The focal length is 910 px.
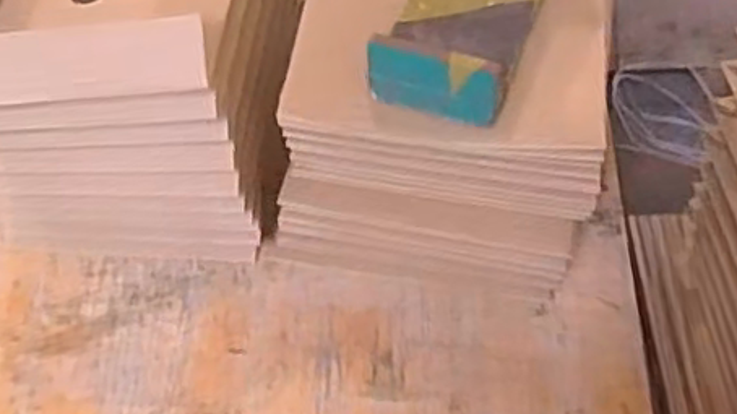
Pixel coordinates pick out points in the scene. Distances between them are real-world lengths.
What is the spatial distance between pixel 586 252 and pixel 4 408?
0.526 m

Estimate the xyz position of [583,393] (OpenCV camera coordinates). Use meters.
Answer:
(0.175, 0.152, 0.747)

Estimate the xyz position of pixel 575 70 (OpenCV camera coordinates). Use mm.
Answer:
(156, -103, 696)

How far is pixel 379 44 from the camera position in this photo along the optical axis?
0.651 m

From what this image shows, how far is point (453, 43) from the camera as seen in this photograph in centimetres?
69.6

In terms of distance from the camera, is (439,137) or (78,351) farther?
(78,351)

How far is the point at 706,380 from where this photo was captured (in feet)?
2.516

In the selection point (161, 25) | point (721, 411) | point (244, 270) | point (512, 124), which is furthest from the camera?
point (244, 270)

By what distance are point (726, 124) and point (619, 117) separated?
122.9 cm

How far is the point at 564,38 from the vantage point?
0.714 m

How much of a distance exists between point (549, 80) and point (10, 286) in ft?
1.693

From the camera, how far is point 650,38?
6.344 feet

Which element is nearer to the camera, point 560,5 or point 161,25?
point 161,25

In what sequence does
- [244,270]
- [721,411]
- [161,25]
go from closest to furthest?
[161,25], [721,411], [244,270]

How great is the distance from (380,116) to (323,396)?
24.1cm

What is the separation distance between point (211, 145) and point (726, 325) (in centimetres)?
43.7

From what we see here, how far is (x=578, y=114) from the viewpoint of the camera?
0.672 metres

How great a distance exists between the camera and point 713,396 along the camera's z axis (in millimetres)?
758

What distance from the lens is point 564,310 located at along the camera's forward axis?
78.6 cm

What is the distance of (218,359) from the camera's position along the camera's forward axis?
2.562ft

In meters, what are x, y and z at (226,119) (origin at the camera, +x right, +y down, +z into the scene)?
(-0.104, -0.064, 0.670)

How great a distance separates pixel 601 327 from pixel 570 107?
21.0cm

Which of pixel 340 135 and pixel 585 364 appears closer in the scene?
pixel 340 135
